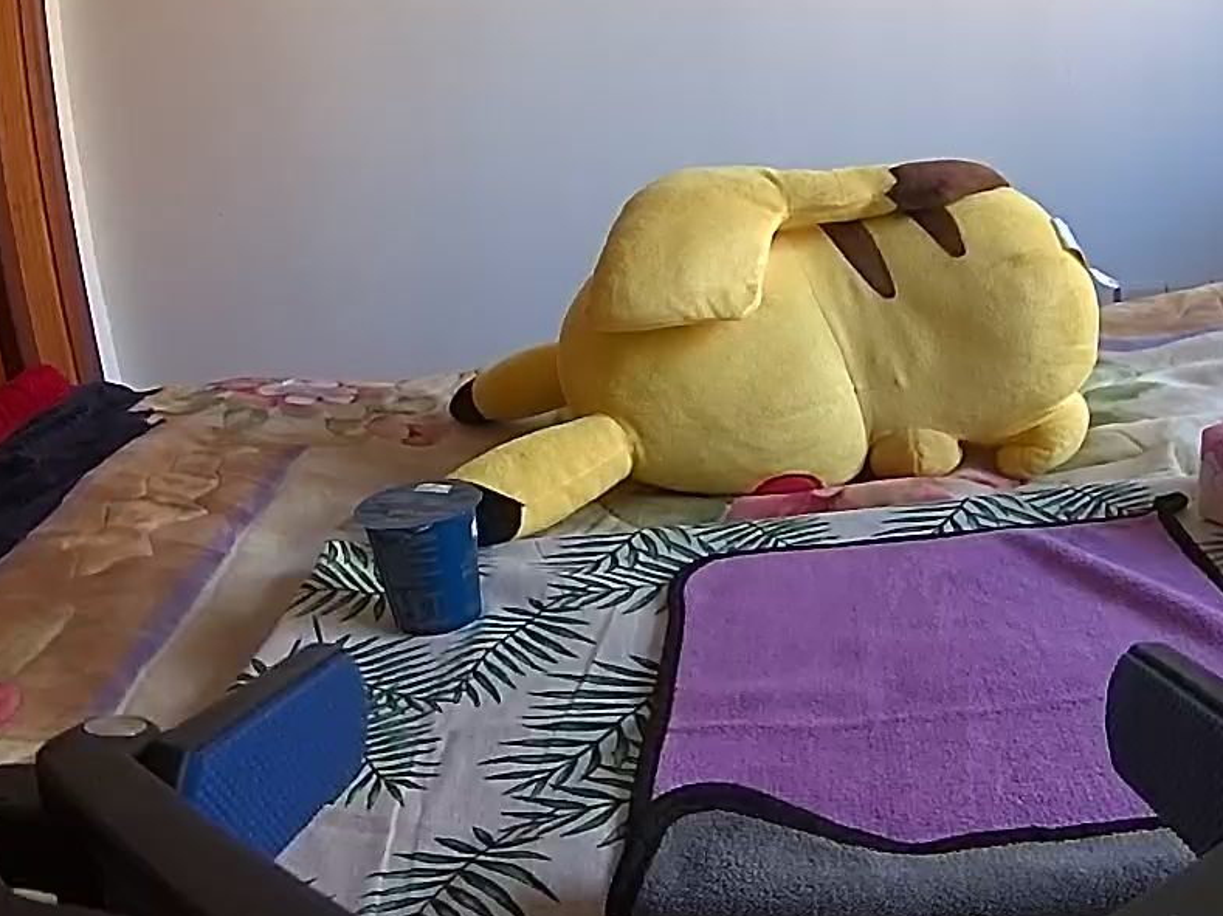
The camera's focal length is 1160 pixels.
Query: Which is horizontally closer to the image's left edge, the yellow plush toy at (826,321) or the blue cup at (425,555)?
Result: the blue cup
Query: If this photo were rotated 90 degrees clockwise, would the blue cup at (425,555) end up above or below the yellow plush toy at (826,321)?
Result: above
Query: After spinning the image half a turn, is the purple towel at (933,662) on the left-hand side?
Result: yes
